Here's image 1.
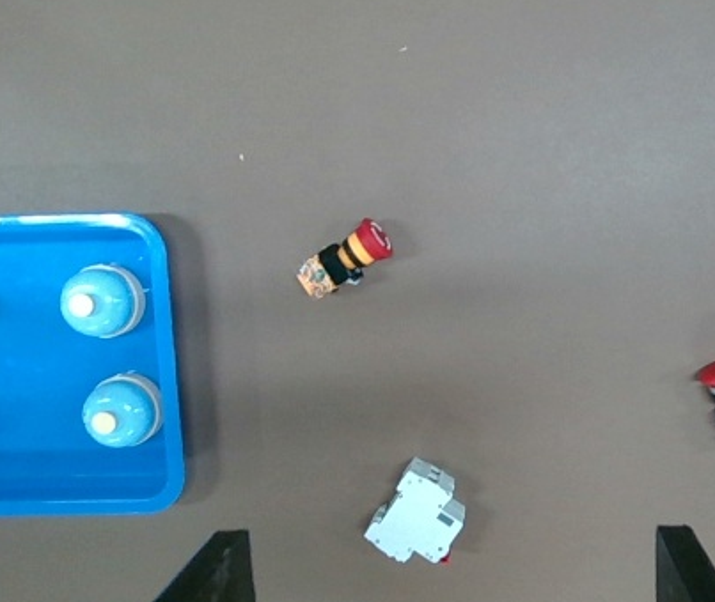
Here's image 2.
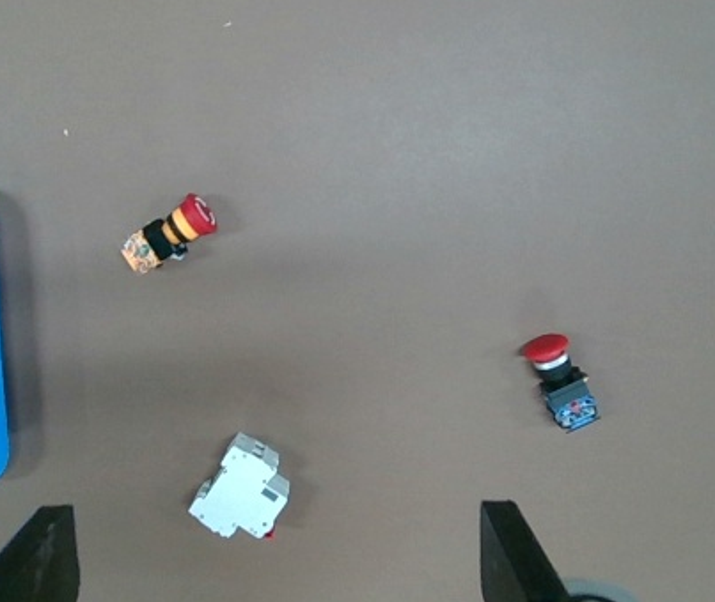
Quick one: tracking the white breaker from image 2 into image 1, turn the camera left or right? right
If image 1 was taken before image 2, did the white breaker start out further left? no
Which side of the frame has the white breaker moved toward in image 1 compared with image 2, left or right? right
